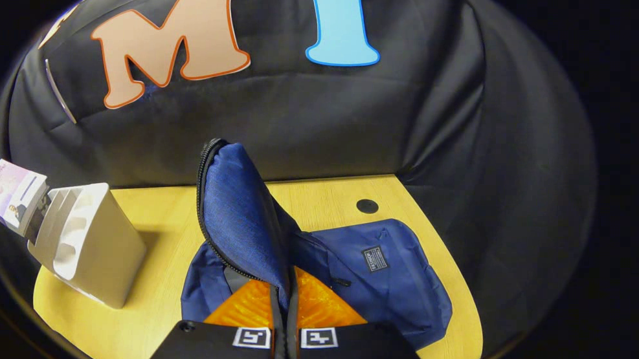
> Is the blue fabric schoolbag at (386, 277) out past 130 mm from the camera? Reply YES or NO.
YES
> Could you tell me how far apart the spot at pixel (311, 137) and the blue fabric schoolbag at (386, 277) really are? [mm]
381
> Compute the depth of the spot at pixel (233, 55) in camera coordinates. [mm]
317
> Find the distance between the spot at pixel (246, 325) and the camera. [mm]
66
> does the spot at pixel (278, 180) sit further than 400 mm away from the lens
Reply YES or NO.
YES
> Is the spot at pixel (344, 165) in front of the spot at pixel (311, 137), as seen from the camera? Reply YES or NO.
NO
